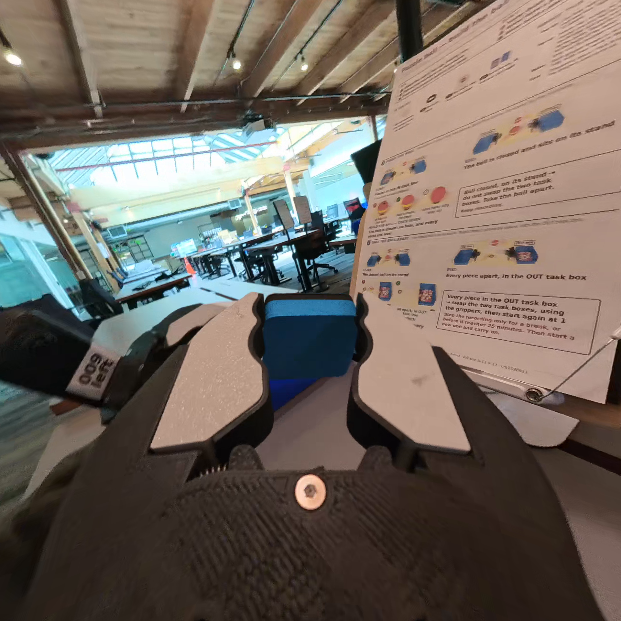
the spot at pixel (358, 236) or the spot at pixel (383, 427) nearer to camera
spot at pixel (383, 427)
depth of the spot at pixel (181, 99)
Answer in millimeters.
4208
Which one is more distant from the lens: the spot at pixel (475, 270) or the spot at pixel (278, 364)?
spot at pixel (475, 270)
How far is the spot at pixel (181, 99) from the spot at pixel (278, 364)? Answer in millimeters.
5707
what is the distance from camera to the spot at pixel (56, 166) minus the distance to the spot at pixel (320, 352)
Answer in millimeters.
4398
What distance is there between the spot at pixel (358, 236) and the spot at pixel (56, 166)? Answer in millimeters.
6545
How far is the spot at pixel (320, 352) away from the spot at pixel (475, 270)? Answer in millimeters.
236
